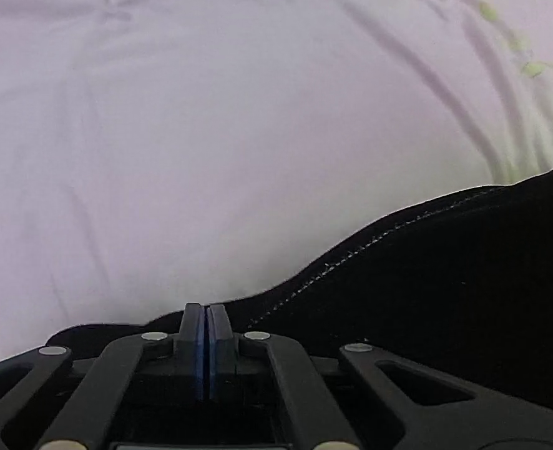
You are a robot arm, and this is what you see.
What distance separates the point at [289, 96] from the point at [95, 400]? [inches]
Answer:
8.1 in.
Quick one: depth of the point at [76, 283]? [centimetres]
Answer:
18.0 cm.
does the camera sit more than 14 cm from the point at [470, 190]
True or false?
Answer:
True.
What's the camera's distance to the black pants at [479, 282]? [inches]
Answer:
7.4 in.
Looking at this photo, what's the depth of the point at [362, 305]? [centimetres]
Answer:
17.6 cm.
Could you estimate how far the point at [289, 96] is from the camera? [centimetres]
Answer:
24.8 cm.
